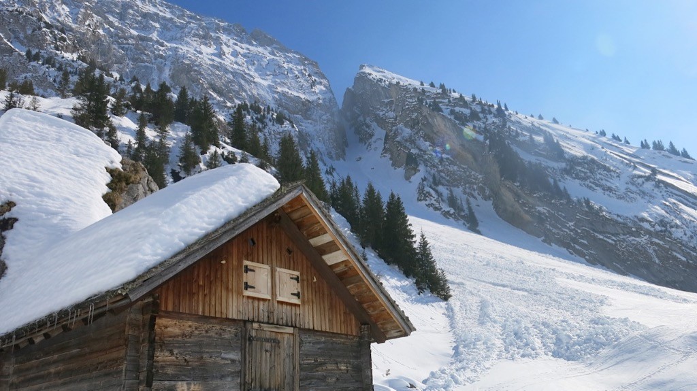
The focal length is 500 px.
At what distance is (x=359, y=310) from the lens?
398 inches

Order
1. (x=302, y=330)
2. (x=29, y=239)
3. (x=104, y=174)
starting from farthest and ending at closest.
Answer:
(x=104, y=174) > (x=29, y=239) > (x=302, y=330)

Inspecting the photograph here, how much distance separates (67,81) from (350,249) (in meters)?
78.2

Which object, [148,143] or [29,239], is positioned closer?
[29,239]

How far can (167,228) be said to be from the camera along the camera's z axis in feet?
22.3

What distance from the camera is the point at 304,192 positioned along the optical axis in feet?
27.6

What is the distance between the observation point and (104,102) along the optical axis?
4369 centimetres

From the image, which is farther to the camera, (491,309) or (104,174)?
(491,309)

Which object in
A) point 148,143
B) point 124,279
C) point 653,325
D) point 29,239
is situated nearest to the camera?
point 124,279

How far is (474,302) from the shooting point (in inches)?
1554

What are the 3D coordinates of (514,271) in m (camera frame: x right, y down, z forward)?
(16.93, 7.75, 51.22)

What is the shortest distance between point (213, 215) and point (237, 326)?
1.92m

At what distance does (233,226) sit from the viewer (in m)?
7.25

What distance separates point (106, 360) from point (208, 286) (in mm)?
1683

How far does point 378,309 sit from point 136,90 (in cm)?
6537

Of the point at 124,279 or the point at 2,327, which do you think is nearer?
the point at 124,279

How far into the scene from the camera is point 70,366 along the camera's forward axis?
24.0 feet

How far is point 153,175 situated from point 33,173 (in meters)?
25.0

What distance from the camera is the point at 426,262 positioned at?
44.1 meters

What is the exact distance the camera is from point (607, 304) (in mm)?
36406

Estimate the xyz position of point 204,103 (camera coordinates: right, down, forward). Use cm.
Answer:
(-1600, -1021, 5597)

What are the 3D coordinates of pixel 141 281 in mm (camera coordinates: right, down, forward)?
(-2417, 1000, 5871)

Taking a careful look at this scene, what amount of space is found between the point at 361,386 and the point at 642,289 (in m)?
49.6
